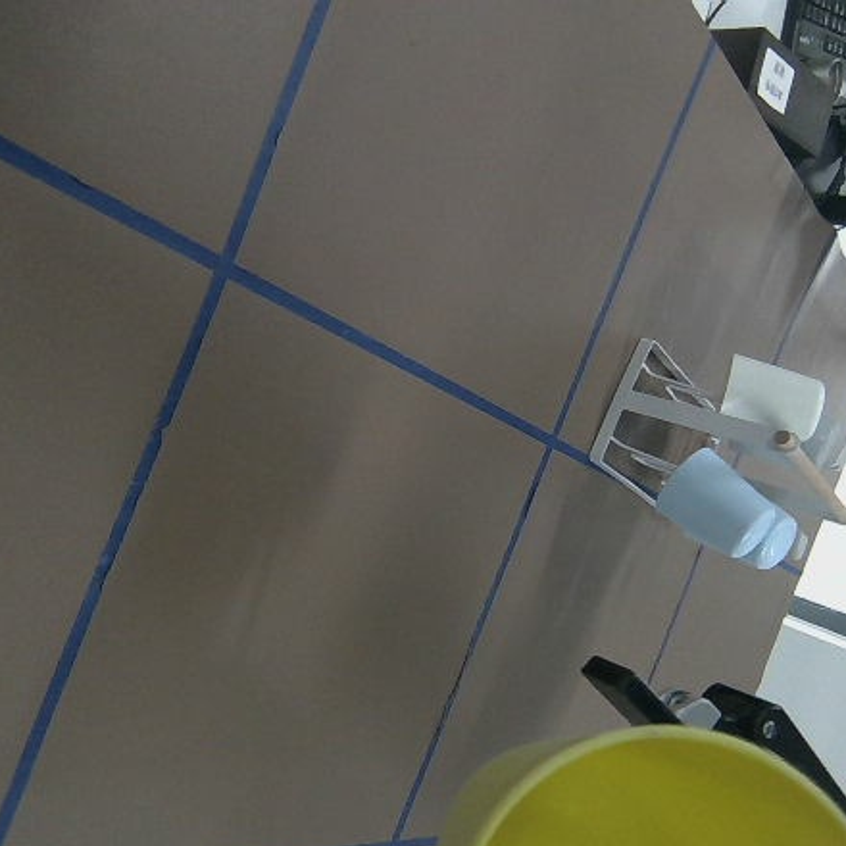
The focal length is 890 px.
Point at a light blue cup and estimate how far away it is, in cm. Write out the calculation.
Position in the image: (706, 498)
Edge pixels: (674, 471), (758, 544)
Span in the image = √((758 - 674)² + (544 - 471)²) = 111 px
Real span ≈ 9.9 cm
Distance from the camera = focal length × real span / span in the image = 890 × 9.9 / 111 = 79.4 cm
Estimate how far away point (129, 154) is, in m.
0.467
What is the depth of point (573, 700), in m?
0.986
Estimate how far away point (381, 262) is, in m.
0.610
